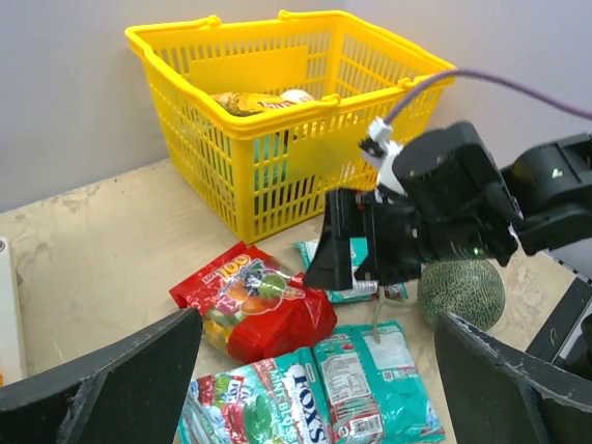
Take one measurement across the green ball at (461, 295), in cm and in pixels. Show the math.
Real size ~ 11.2 cm
Edge pixels: (418, 295), (505, 295)
Size in the image = 505 - 418 = 87 px
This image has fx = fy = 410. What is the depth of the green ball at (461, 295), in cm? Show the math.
Distance = focal length * real size / size in the image = 410 * 11.2 / 87 = 52.8 cm
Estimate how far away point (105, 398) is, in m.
0.086
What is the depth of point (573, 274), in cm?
73.7
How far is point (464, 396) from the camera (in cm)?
11.3
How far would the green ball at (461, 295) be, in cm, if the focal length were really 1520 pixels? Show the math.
Distance = focal length * real size / size in the image = 1520 * 11.2 / 87 = 195.7 cm
